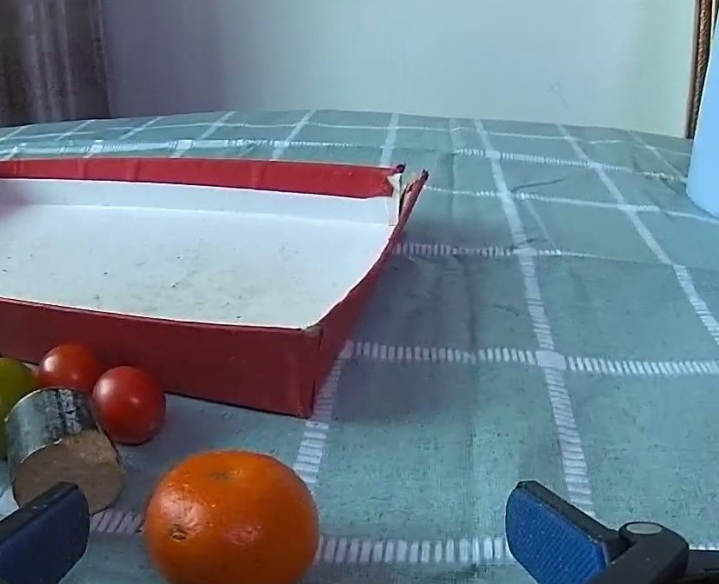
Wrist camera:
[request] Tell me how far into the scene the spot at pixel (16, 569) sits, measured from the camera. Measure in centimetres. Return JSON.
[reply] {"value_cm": 8.8}
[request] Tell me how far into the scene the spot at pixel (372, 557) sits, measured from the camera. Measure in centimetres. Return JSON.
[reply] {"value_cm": 16.9}
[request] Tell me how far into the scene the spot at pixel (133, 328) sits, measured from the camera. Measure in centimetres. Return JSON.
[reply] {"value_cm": 22.1}
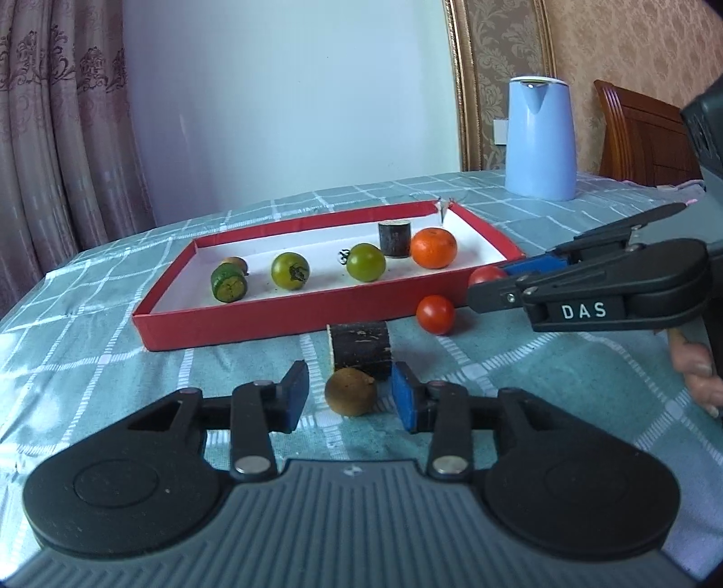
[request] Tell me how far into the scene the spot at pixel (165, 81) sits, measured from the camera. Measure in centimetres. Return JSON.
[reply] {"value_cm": 97.5}
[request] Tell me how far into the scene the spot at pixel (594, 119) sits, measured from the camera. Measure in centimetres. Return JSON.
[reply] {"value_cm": 97.0}
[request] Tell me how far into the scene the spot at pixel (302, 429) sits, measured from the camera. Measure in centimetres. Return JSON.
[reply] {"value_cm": 16.4}
